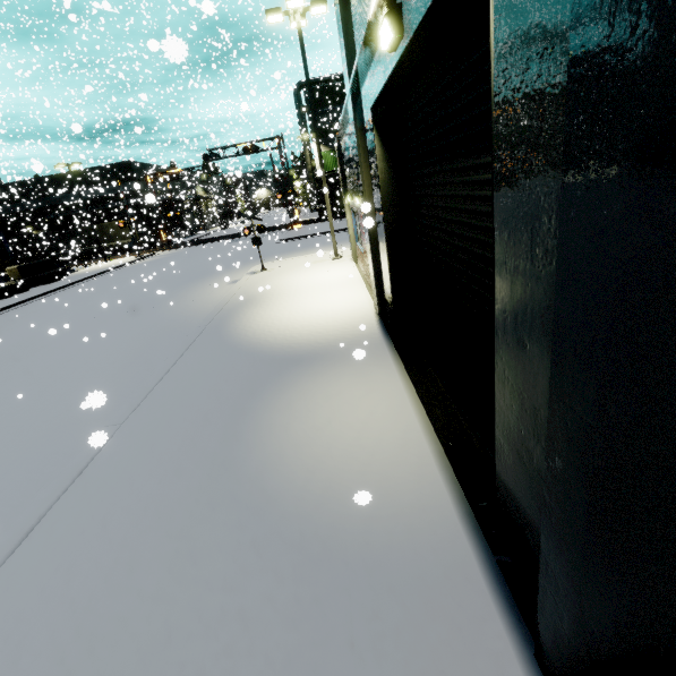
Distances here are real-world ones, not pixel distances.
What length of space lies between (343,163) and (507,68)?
1418 centimetres

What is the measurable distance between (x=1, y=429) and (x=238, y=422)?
5.64 metres

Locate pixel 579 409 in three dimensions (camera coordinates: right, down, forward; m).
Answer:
(0.99, 0.29, 1.51)

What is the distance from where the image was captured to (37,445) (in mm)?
6570

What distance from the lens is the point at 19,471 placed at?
5.90 metres

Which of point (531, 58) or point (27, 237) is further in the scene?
point (27, 237)

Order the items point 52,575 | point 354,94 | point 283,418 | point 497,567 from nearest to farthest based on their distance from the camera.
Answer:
point 497,567, point 52,575, point 283,418, point 354,94

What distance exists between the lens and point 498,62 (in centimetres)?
205

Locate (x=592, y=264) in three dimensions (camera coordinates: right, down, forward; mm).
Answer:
(896, -259, 1287)

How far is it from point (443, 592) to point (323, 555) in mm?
1089

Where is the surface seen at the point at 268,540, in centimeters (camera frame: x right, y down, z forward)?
(-70, 203, 365)

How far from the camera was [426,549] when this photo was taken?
3308mm

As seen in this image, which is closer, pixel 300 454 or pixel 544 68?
pixel 544 68

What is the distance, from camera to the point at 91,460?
538 cm

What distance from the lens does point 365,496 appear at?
9.77ft

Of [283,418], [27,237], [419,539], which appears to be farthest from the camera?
[27,237]

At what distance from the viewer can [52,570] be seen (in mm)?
3724

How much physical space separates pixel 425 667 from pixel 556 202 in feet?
10.0

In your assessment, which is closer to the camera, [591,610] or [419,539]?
[591,610]

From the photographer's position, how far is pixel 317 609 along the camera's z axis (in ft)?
9.74

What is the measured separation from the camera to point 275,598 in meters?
3.11

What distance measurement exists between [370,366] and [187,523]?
153 inches

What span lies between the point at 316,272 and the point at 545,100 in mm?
14133
